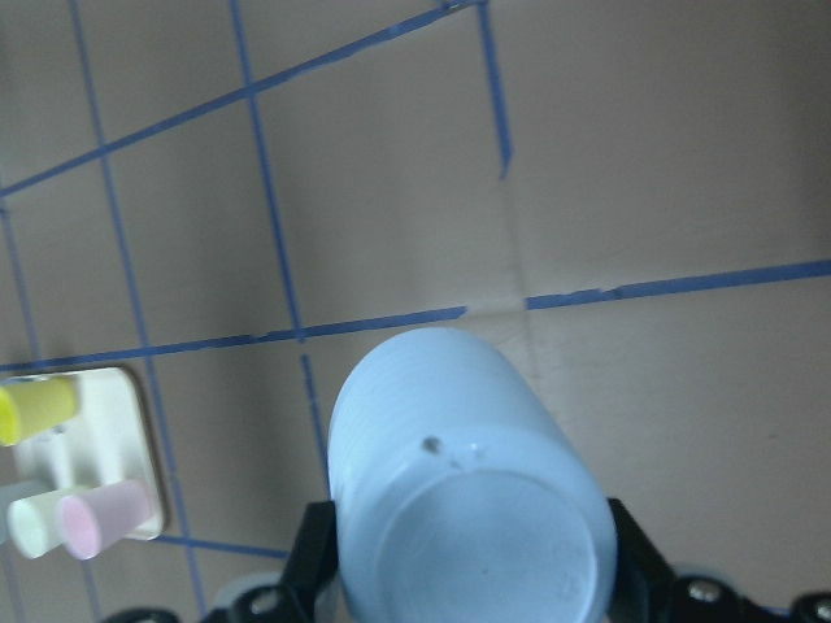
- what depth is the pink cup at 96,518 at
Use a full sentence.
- Relative to the camera, the pink cup at 96,518 sits at a depth of 67.2 centimeters.
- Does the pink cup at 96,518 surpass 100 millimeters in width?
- No
